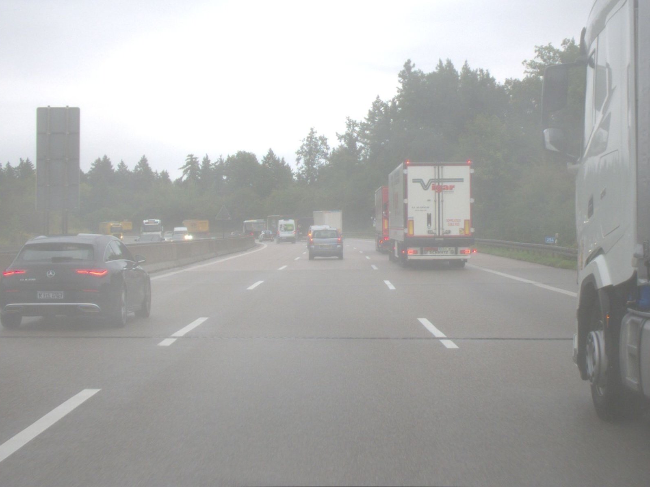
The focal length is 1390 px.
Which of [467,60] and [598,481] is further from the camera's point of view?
[467,60]

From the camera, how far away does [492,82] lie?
4990 centimetres

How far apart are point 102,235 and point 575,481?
1145 cm

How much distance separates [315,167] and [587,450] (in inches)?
1623

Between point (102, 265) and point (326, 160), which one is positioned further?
point (326, 160)

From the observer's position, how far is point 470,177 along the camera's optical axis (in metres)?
50.3

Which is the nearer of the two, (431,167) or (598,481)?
(598,481)

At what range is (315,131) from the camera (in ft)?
165

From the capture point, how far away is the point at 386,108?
5028 cm

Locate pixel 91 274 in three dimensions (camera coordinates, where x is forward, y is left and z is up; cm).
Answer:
(1868, 312, -41)

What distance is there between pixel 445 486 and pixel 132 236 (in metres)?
11.1

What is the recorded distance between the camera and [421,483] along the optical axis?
830 cm

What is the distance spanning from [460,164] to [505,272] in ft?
13.8

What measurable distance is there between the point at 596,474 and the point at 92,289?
1110 cm

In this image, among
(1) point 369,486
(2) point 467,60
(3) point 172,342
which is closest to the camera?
(1) point 369,486

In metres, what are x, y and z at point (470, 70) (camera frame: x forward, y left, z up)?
(49.86, -5.22, 6.19)

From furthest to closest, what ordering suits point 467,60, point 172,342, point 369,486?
point 467,60 → point 172,342 → point 369,486

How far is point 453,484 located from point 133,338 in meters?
11.2

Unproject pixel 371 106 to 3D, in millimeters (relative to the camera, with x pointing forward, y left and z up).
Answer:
(50047, -1674, 4889)

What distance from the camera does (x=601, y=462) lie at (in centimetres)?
916

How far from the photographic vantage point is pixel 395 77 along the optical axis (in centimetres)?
5012

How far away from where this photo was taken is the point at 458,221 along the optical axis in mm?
50300

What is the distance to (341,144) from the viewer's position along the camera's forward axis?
50453mm
